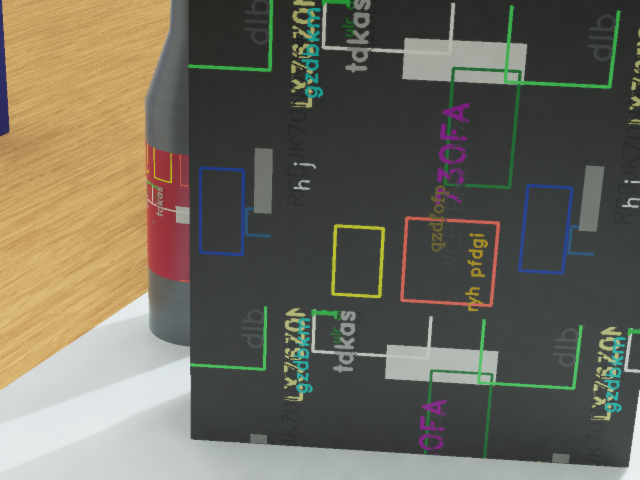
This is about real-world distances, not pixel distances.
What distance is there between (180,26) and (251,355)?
0.185m

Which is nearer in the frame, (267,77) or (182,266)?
(267,77)

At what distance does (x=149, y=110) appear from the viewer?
711 millimetres

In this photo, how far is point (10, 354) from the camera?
226.0cm

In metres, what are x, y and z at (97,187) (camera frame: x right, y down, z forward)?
(-0.517, -0.122, 3.046)

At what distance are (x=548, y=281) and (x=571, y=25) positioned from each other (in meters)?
0.120

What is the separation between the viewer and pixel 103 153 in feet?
10.744

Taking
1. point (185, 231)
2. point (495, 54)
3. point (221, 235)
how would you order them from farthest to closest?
point (185, 231) → point (221, 235) → point (495, 54)

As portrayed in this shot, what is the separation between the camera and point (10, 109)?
3.597 meters

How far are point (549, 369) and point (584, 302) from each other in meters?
0.038

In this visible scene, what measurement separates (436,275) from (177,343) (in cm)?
19.9

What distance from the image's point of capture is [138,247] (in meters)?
2.720

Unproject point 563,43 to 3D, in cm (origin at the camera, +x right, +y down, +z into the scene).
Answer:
(10.5, -8.5, 56.6)

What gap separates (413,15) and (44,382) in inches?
11.44

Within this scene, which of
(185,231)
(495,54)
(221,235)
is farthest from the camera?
(185,231)

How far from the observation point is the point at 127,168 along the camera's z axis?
317.6 centimetres

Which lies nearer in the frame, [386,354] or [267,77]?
[267,77]

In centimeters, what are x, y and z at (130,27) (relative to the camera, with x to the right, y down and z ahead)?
(-65.6, -73.6, 454.3)

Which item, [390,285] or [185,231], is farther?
[185,231]

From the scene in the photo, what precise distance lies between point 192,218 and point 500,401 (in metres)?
0.173

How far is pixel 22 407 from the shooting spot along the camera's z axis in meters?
0.678

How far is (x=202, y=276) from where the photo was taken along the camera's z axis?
2.032 ft

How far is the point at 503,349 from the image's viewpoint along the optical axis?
62.3 cm
